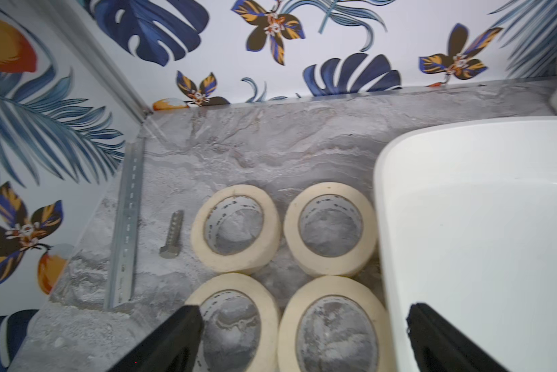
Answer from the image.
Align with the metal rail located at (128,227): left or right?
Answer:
Left
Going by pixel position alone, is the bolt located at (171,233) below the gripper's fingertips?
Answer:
No
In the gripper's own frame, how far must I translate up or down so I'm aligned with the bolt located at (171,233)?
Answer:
Down 11.1 cm
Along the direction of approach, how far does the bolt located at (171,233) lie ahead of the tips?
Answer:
20.4 cm
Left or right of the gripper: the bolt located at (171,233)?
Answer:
Left
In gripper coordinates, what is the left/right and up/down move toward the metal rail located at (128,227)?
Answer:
Left 27.5 cm, down 12.0 cm
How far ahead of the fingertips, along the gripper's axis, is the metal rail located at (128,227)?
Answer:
22.8 cm
